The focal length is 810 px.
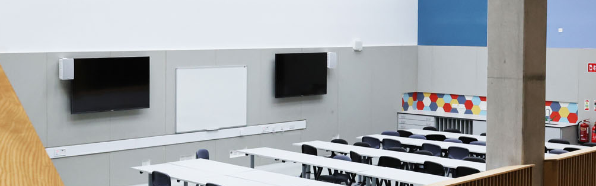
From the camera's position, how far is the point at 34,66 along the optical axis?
34.4ft

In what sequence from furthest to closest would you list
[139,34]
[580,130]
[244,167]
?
[580,130]
[139,34]
[244,167]

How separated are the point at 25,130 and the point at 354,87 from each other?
46.3 feet

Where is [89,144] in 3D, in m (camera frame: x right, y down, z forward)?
(-2.90, 0.71, 11.07)

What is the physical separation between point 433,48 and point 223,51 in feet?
17.2

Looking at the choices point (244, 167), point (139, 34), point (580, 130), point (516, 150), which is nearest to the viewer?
point (516, 150)

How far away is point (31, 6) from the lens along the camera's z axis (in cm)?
1053

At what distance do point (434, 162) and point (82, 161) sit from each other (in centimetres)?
476

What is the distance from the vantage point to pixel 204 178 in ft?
29.5

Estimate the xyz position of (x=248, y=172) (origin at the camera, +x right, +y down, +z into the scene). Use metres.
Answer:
(-0.59, 0.94, 9.54)

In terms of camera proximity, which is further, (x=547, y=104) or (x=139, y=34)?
(x=547, y=104)

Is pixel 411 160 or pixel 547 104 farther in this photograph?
pixel 547 104

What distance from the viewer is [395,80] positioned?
16174mm

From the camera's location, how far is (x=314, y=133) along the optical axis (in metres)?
14.5

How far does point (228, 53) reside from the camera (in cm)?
1287

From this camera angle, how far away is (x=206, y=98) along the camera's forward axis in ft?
41.5

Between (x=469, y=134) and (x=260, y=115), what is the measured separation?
14.4 feet

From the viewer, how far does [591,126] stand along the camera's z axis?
14282 millimetres

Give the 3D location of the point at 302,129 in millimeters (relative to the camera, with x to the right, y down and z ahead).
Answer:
(76, 641, 14207)

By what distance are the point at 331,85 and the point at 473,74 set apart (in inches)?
111

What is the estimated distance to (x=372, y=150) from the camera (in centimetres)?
1139

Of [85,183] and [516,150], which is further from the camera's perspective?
[85,183]

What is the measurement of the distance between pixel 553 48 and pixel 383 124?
11.2 ft
